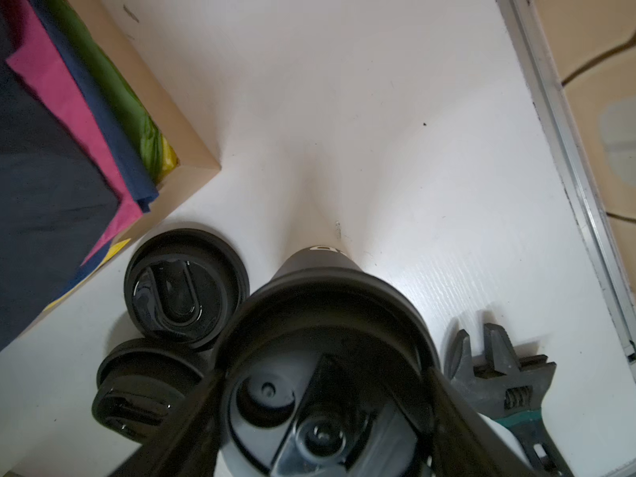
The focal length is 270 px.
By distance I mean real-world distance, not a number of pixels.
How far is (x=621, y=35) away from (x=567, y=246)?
14.7 centimetres

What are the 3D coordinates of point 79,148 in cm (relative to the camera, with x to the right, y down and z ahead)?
(-11.8, -4.2, 13.4)

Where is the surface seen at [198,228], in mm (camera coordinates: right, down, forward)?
(-88, -7, 201)

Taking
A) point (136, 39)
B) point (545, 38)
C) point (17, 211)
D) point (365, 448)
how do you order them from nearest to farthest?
point (365, 448)
point (17, 211)
point (136, 39)
point (545, 38)

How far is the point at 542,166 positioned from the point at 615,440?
9.87 inches

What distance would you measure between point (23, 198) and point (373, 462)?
188 mm

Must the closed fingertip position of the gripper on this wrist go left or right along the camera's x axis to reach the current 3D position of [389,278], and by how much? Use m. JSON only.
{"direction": "right", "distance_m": 0.056}

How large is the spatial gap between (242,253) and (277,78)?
12.0 centimetres

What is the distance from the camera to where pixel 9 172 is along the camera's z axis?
0.133m

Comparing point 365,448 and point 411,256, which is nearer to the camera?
point 365,448

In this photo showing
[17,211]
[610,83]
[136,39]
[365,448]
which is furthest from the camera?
[610,83]

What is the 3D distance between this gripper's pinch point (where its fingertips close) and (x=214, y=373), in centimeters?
3.7

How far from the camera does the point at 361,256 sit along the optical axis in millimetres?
207

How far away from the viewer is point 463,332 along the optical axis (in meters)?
0.210

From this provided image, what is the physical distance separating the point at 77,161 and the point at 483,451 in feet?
0.624

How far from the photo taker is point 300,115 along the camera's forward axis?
0.189 metres

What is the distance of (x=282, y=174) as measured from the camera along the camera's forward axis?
0.196 m

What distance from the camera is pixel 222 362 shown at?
0.302ft

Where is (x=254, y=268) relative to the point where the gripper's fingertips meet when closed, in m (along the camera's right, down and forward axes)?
(-0.049, -0.027, 0.111)

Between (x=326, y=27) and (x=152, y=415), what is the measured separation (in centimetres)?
28.6

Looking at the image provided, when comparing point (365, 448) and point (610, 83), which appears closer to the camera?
point (365, 448)

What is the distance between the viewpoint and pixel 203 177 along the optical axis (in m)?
0.180

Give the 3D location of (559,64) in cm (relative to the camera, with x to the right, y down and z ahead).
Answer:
(21.5, -14.5, 22.8)

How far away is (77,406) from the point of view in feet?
0.738

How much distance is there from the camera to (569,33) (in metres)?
0.210

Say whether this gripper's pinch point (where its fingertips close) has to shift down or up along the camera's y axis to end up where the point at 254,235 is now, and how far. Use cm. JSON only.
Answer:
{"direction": "up", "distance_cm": 5.1}

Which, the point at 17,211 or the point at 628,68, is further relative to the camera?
the point at 628,68
